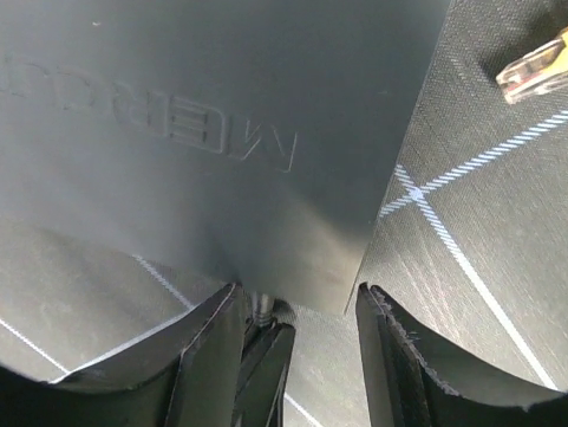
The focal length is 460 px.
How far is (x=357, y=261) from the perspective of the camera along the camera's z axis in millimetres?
126

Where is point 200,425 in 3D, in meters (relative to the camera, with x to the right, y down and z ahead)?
(-0.017, 0.042, 0.091)

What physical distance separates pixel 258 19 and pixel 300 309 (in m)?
0.110

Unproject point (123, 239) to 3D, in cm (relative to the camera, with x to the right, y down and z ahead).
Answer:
(-4.8, 0.8, 14.2)

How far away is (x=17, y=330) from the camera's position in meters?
0.234

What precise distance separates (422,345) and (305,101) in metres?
0.058

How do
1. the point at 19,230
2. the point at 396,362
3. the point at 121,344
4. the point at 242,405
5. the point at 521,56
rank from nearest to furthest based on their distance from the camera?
1. the point at 396,362
2. the point at 521,56
3. the point at 242,405
4. the point at 19,230
5. the point at 121,344

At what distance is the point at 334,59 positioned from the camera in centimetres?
9.9

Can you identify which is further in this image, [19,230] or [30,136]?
[19,230]

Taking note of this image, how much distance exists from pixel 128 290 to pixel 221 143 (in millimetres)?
106

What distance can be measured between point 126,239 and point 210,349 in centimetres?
5.6

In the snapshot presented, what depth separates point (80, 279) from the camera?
0.199 meters

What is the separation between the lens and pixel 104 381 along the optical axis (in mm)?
69

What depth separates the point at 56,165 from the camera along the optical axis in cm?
13.2

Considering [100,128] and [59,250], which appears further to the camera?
[59,250]

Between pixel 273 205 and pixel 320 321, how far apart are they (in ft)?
0.237

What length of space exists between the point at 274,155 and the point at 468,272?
0.256 feet

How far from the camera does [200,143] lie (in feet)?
0.384

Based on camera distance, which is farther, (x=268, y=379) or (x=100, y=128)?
(x=268, y=379)

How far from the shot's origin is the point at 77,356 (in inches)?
9.19

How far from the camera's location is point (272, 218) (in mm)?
124

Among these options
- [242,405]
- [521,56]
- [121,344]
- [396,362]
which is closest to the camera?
[396,362]

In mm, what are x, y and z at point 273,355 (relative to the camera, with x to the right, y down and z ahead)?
(-4, 51, 164)
